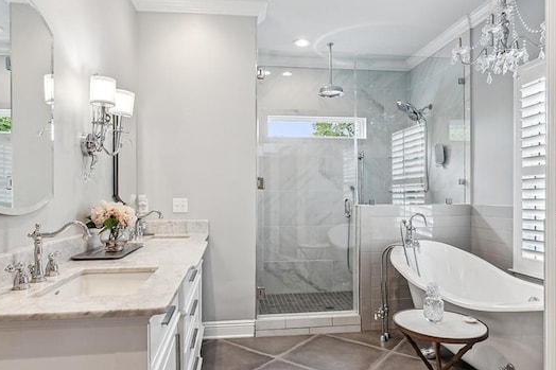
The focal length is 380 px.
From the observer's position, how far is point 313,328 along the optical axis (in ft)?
10.7

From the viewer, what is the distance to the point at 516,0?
305 centimetres

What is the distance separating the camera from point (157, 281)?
54.0 inches

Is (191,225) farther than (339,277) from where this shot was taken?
No

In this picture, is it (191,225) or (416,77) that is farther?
(416,77)

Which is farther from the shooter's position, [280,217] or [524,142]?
[280,217]

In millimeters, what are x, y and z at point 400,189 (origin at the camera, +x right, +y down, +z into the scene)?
(1246, 44, 3878)

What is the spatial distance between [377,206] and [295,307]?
1197 mm

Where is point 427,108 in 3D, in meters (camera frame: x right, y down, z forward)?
(1.56, -0.80, 4.01)

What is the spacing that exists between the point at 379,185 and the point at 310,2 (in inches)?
72.0

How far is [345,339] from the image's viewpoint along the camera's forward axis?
3104 millimetres

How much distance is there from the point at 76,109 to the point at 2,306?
126cm

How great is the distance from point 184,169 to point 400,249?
1.95 metres

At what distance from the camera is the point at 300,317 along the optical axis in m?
3.30

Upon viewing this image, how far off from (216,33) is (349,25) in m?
1.29

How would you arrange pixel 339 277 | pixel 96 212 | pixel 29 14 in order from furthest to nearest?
pixel 339 277, pixel 96 212, pixel 29 14

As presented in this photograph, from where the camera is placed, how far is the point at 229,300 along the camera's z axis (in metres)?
3.21

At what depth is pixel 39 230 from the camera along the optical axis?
1.47 meters

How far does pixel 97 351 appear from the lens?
1.04m

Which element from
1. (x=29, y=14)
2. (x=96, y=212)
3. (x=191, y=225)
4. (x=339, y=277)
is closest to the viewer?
(x=29, y=14)

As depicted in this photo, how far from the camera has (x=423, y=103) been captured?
4.03 meters

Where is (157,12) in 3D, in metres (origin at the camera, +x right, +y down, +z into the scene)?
(-1.01, -1.45, 3.20)

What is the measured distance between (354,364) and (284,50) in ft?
10.2
